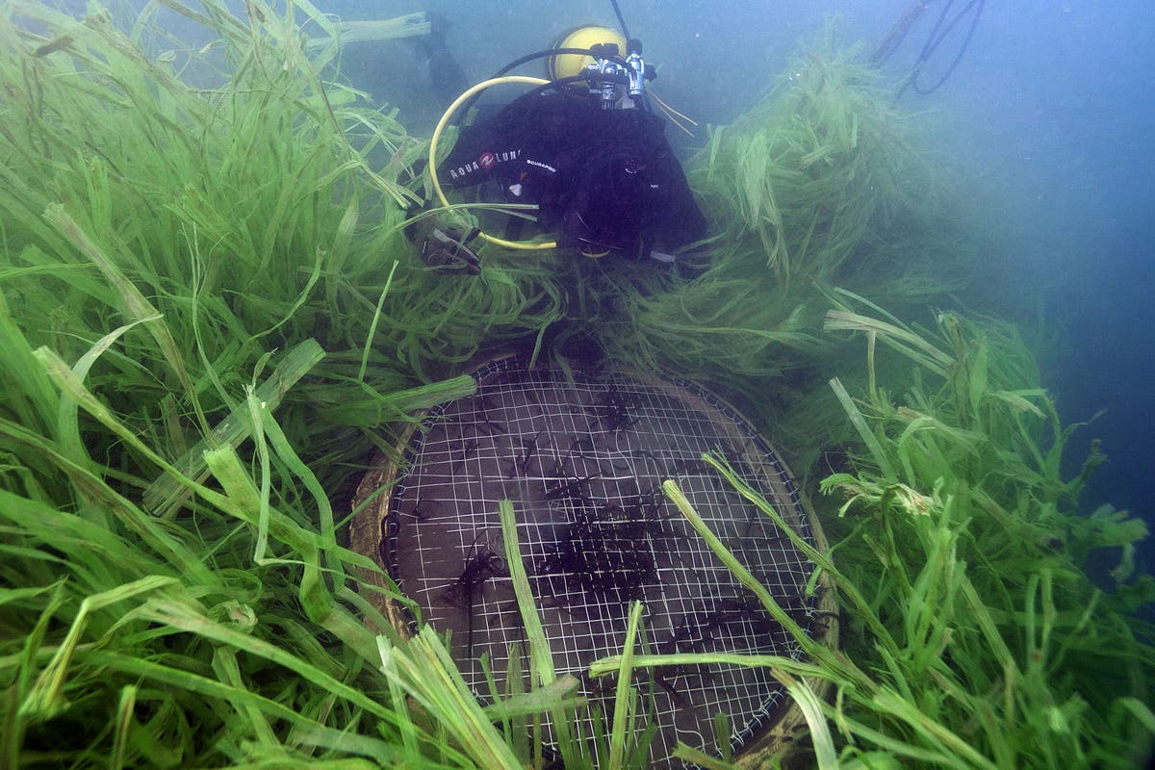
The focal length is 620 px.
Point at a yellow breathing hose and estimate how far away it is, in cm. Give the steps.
Position in the image: (439, 138)
Edge pixels: (474, 87), (492, 242)
Size in the image = √((492 − 474)² + (242 − 87)²) = 156 px
Physical size ≈ 32.5 cm
Depth = focal length × physical size / size in the image = 620 × 32.5 / 156 = 129.2 cm
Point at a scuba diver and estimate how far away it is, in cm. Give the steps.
Position in the image: (571, 161)
Edge pixels: (406, 227), (668, 142)
Size in the image = √((668 − 406)² + (227 − 142)²) = 275 px
Physical size ≈ 59.6 cm
Depth = focal length × physical size / size in the image = 620 × 59.6 / 275 = 134.4 cm
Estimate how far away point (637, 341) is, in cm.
135.7
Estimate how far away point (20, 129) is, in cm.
83.1
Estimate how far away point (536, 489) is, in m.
1.063
